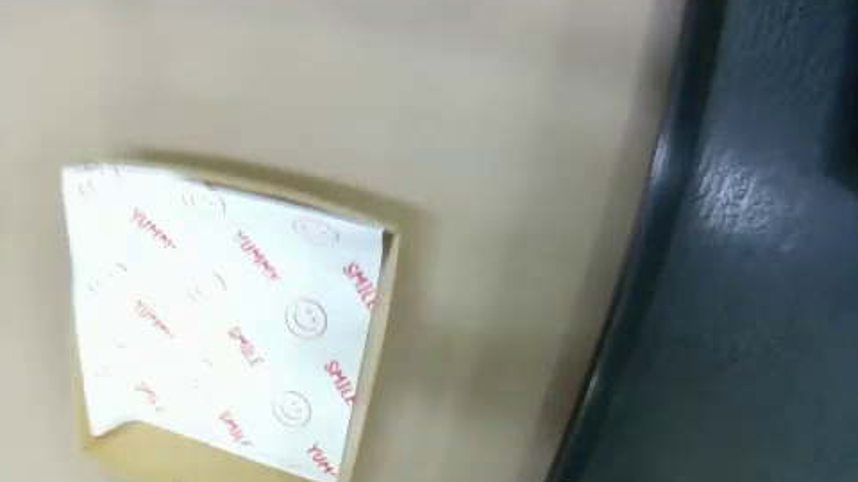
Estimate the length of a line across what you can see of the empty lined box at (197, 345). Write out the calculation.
Real size ~ 13.3 cm
Edge pixels: (73, 321), (373, 381)
Size in pixels = sqrt((373 - 73)**2 + (381 - 321)**2) = 306 px
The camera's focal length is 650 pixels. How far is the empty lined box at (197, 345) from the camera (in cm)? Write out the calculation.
Depth = focal length * real size / size in pixels = 650 * 13.3 / 306 = 28.3 cm
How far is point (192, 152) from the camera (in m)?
0.26
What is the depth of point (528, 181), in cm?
22.5
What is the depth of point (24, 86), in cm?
26.6
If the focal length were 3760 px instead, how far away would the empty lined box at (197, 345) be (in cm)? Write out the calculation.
Depth = focal length * real size / size in pixels = 3760 * 13.3 / 306 = 163.4 cm
